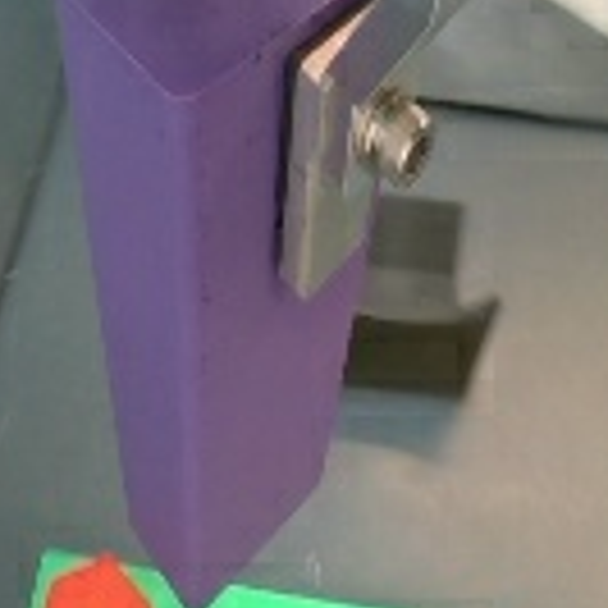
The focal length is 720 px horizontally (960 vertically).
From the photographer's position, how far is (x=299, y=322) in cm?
18.0

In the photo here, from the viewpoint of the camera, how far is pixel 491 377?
0.50m

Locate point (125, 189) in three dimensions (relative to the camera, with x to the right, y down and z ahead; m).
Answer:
(-0.034, -0.016, 0.135)

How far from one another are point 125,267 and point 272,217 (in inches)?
1.30

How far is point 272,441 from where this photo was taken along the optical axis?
0.21 meters

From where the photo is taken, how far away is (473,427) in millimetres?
481

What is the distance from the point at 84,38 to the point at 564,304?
47.7 centimetres

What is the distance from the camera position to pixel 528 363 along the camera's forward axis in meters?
0.51

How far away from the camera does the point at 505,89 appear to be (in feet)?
2.08

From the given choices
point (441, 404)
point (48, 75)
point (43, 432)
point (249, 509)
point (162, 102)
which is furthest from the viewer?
point (48, 75)

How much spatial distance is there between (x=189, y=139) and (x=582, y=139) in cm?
58.1

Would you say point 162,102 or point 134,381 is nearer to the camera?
point 162,102

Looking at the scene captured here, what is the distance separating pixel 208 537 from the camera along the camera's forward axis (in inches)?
8.09

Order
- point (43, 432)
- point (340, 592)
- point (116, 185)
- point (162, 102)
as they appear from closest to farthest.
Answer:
point (162, 102) < point (116, 185) < point (340, 592) < point (43, 432)

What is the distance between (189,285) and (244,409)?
1.94 inches

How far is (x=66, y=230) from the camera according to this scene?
526mm

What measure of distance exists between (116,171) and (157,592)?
25.3 centimetres

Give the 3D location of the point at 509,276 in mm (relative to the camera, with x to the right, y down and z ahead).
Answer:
(150, -14, 549)

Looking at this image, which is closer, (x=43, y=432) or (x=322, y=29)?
(x=322, y=29)

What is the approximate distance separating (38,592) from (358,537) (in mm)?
189

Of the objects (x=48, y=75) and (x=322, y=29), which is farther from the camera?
(x=48, y=75)

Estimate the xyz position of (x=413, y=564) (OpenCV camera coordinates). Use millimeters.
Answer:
(64, 116, 429)

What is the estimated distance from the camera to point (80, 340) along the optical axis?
480mm
